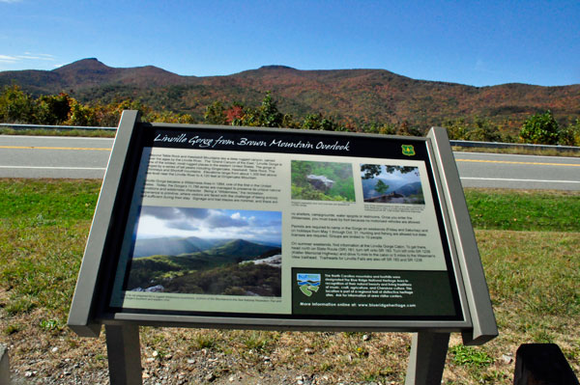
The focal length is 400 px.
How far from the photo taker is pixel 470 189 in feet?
31.0

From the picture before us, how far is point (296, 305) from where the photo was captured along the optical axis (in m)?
1.76

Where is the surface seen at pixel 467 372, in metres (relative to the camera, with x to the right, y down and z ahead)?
(1.24, 1.26, 2.82)

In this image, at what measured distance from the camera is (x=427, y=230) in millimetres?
1974

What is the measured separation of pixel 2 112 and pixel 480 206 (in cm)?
2074

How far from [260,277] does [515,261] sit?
3.94 m

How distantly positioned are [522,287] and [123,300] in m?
3.75

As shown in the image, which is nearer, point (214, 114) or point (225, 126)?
point (225, 126)

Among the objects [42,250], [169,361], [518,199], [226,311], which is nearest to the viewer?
[226,311]

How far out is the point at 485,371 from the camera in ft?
9.28

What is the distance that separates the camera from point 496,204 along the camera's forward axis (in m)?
8.02

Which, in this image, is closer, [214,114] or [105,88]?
[214,114]

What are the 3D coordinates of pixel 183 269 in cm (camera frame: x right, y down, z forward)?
(-48, 35, 180)

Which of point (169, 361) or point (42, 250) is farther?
point (42, 250)

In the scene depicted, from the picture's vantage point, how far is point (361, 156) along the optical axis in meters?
2.17

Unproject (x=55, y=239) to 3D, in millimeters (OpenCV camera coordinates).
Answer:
(-2706, 547, 4660)

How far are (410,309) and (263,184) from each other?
0.90 metres

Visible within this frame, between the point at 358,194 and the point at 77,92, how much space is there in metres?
77.1

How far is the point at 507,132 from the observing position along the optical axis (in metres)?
45.4

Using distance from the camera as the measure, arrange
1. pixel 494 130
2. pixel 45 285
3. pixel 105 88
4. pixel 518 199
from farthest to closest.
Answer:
pixel 105 88 → pixel 494 130 → pixel 518 199 → pixel 45 285

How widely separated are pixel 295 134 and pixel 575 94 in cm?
8984

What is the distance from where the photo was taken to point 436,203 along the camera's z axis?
206cm

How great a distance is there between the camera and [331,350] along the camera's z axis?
3.03 m
